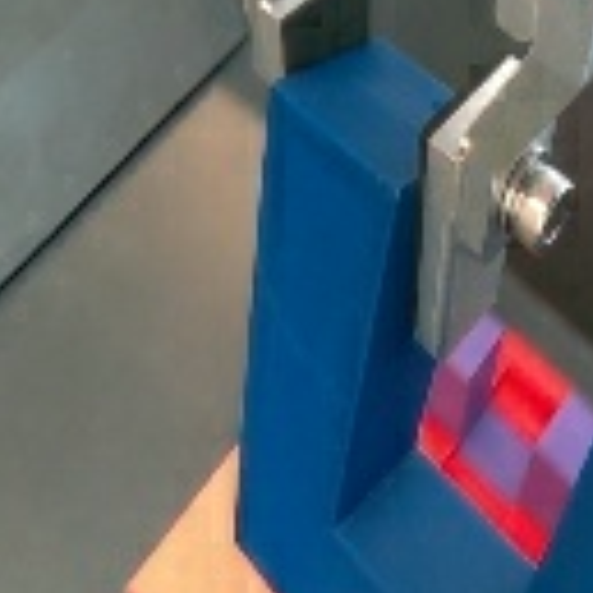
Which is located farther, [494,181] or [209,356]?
[209,356]

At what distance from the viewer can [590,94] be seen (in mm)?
414

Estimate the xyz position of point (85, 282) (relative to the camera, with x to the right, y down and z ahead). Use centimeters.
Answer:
(-15.3, -0.6, 53.7)

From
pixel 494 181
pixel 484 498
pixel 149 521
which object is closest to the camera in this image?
pixel 494 181

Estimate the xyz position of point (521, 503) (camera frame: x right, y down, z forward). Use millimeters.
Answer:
(123, 84, 376)

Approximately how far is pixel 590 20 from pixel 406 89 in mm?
43

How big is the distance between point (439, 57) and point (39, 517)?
34.5cm

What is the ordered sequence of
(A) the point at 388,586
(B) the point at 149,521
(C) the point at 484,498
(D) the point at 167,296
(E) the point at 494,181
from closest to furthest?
(E) the point at 494,181 < (A) the point at 388,586 < (C) the point at 484,498 < (B) the point at 149,521 < (D) the point at 167,296

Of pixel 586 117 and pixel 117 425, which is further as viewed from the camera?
pixel 117 425

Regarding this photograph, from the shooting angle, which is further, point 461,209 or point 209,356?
point 209,356

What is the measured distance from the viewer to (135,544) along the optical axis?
1.476 feet

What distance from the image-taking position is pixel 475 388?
0.371m

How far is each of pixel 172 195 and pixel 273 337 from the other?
1.414ft

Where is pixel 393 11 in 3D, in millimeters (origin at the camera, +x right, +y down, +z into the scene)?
(65, -142, 492)

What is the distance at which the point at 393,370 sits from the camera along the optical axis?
137mm

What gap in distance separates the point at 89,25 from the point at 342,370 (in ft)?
1.606

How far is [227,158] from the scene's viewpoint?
573 mm

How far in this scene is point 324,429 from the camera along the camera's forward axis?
143mm

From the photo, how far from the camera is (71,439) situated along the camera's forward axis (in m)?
0.486

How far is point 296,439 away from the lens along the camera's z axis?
150 millimetres

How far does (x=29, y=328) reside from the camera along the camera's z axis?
0.525 m

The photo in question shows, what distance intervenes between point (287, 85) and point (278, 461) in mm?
62
